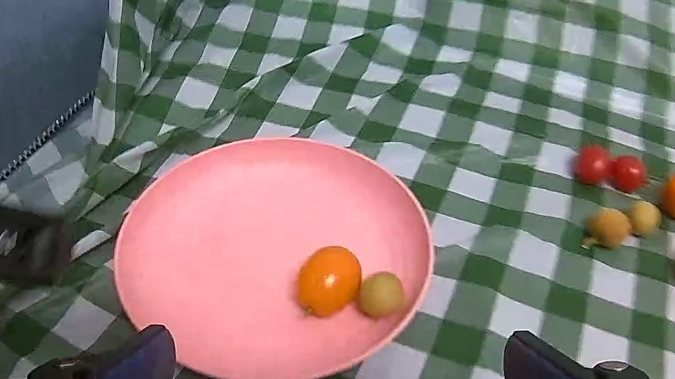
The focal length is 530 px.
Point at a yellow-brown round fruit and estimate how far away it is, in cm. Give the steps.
Position in the image: (382, 292)
Edges: (357, 302), (402, 287)
Apparent span = √((402 - 357)² + (302 - 287)²) = 47 px
True span ≈ 2.7 cm
Depth = focal length · true span / apparent span = 530 · 2.7 / 47 = 30.4 cm
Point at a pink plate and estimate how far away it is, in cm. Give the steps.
Position in the image: (214, 244)
Edges: (114, 261), (432, 261)
Apparent span = 432 - 114 = 318 px
True span ≈ 19.7 cm
Depth = focal length · true span / apparent span = 530 · 19.7 / 318 = 32.8 cm
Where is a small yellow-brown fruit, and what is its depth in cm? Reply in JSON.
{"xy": [609, 225], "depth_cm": 34.3}
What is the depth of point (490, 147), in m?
0.430
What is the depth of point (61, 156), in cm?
38.0
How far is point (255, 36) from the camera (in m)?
0.524
